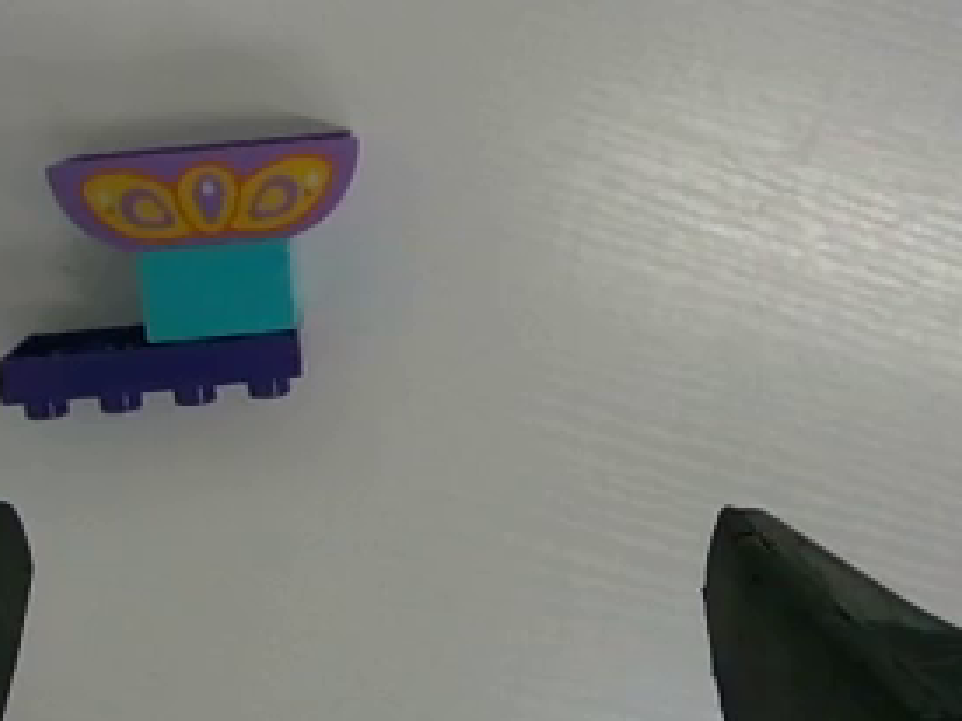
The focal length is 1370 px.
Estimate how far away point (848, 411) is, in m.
0.326
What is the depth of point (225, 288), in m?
0.283
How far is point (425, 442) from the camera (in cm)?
32.3
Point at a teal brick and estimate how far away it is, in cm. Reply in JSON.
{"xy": [204, 292], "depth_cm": 28.3}
